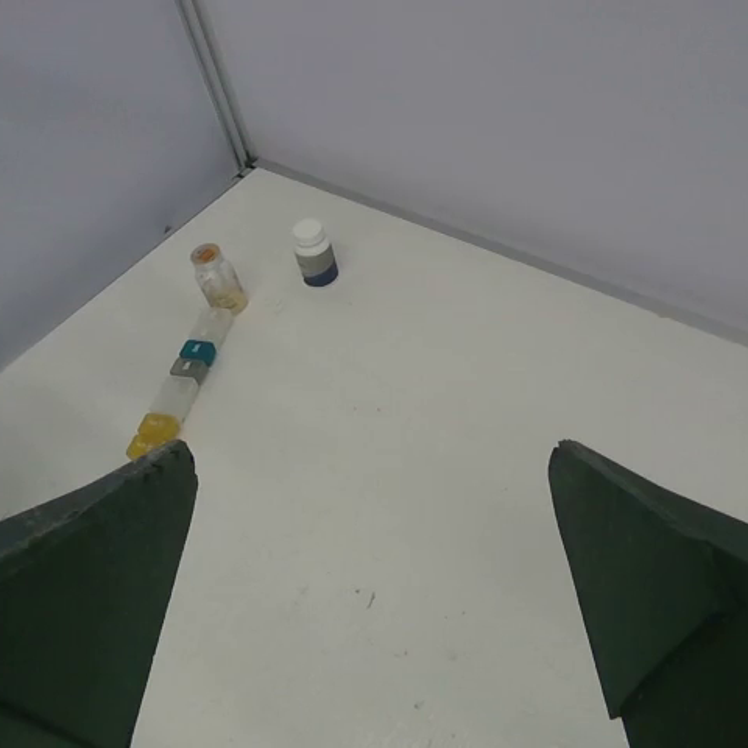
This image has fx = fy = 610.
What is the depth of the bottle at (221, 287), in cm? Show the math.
True span ~ 10.0 cm
Edges: (201, 247), (235, 314)
Span in the image = sqrt((235 - 201)**2 + (314 - 247)**2) = 75 px
Distance from the camera = focal length * true span / span in the image = 610 * 10.0 / 75 = 81.3 cm
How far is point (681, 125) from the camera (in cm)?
57.9
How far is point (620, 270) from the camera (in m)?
0.744
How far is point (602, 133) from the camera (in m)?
0.636
